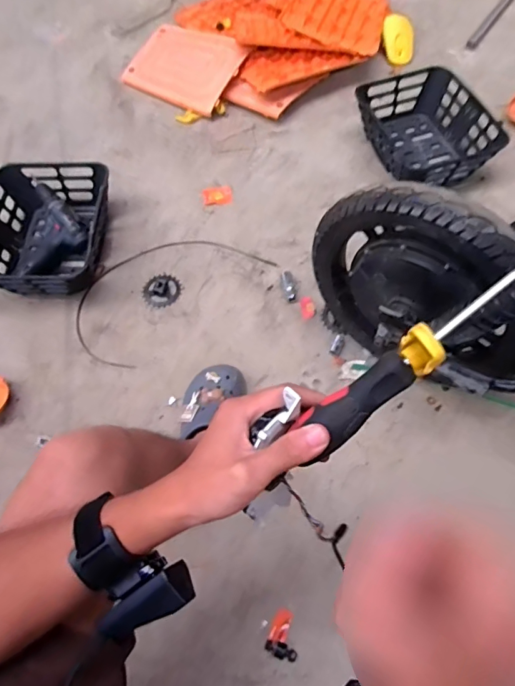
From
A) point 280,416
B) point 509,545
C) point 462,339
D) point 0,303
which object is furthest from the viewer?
point 0,303

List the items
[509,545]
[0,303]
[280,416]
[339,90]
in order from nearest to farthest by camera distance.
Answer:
1. [280,416]
2. [509,545]
3. [0,303]
4. [339,90]

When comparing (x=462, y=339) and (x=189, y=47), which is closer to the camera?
(x=462, y=339)

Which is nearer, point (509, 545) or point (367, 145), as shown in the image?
point (509, 545)

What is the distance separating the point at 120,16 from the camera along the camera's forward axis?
148.3cm

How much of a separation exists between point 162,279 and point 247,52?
71.4 centimetres

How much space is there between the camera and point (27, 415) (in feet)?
2.886

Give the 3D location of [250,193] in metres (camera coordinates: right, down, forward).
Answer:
(-0.016, -0.370, 1.129)

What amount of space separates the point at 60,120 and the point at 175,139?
336mm

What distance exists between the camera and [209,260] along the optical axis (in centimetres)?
103.5

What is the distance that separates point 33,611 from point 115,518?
0.085m

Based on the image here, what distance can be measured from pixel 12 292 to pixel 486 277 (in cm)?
88.9

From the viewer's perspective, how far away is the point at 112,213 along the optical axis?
1102mm

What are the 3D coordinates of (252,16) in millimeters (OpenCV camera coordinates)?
(-13, -934, 1308)

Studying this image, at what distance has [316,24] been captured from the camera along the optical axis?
1.239 metres

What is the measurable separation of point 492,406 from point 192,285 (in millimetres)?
655

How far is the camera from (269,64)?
48.49 inches

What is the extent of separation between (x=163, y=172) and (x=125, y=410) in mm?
621

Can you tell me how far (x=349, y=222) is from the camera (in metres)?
0.686

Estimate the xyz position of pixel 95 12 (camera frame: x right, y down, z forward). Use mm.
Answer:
(-528, -1081, 1494)

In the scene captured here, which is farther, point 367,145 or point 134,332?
point 367,145

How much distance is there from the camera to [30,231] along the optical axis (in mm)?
1081

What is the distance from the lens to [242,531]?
0.777 meters
